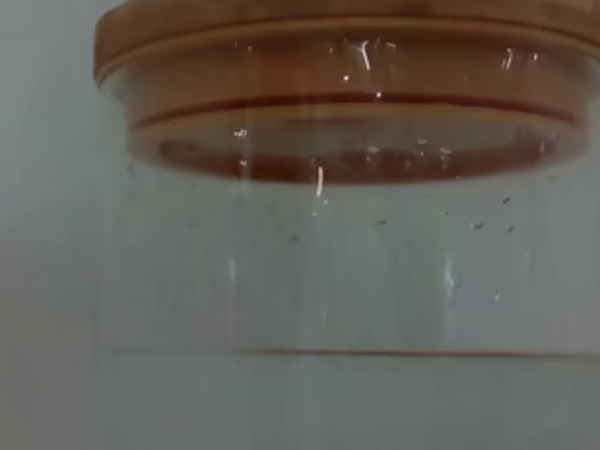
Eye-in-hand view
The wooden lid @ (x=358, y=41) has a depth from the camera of 275 millimeters.
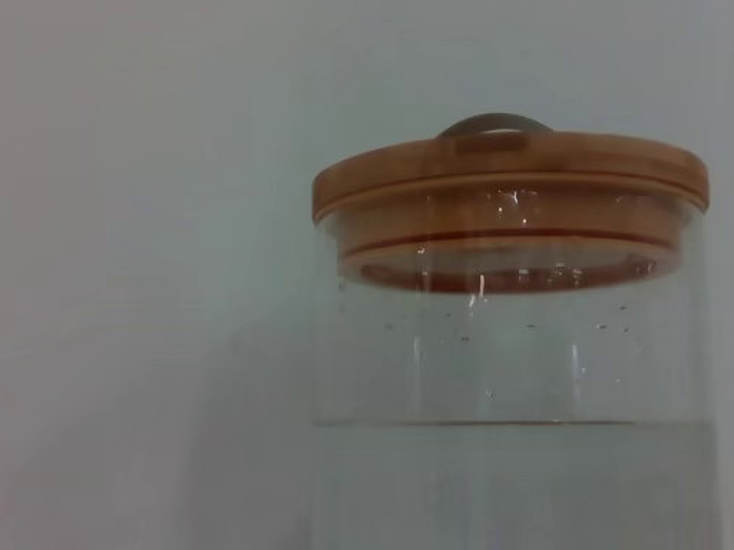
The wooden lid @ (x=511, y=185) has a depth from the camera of 273 millimeters.
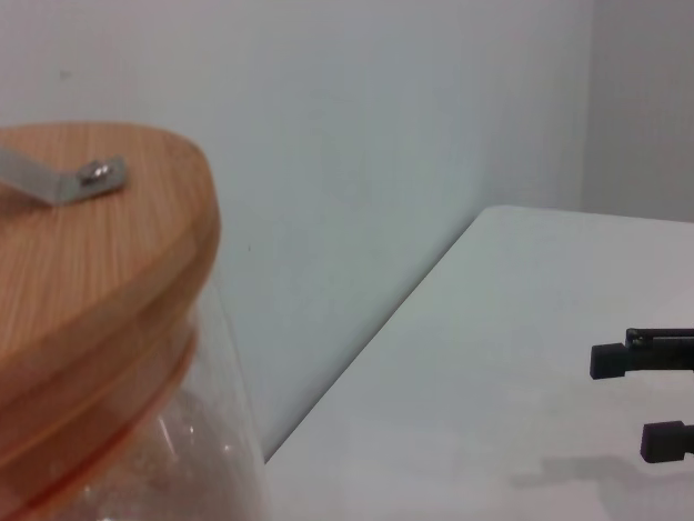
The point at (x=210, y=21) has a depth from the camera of 387 millimeters.
